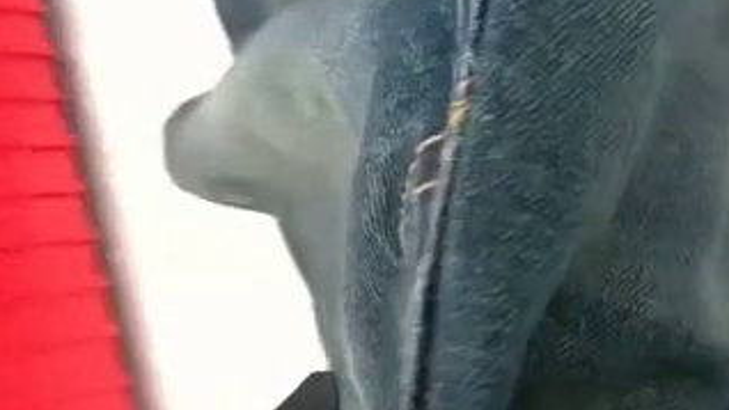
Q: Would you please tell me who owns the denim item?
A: Sorry, the photo can't tell.
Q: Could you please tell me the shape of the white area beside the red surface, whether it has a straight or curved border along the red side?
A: A nearly straight border
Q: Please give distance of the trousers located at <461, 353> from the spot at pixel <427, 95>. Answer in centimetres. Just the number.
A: 3.0
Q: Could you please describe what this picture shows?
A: A close-up, slightly blurry view shows blue denim fabric with a stitched seam, next to a bright white area and a ridged red surface.
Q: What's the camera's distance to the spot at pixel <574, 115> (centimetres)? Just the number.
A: 8.6
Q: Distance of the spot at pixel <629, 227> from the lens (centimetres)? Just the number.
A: 10.8
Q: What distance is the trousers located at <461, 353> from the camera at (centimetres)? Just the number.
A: 8.1
